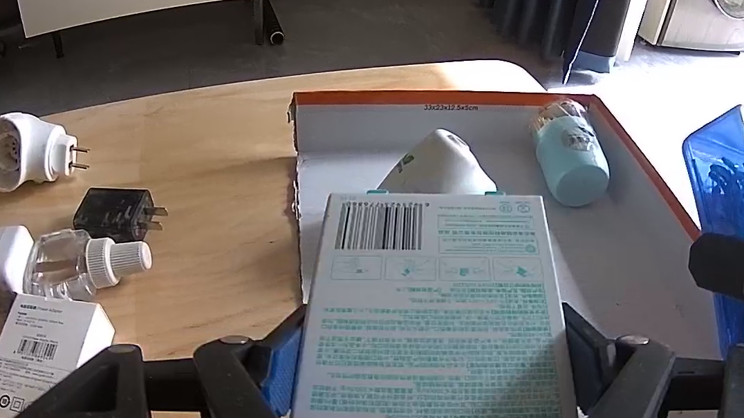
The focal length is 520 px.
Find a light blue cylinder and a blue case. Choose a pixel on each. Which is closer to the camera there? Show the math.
Light blue cylinder: pixel (573, 157), depth ≈ 31.9 cm
Blue case: pixel (742, 223), depth ≈ 14.3 cm
Comparison: 14.3 < 31.9
Answer: blue case
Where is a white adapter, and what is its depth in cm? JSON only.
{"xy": [3, 264], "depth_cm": 19.8}
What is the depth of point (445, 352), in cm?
11.7
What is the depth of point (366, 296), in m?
0.13
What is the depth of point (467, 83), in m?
0.45
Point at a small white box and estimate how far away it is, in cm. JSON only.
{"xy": [44, 358], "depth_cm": 18.1}
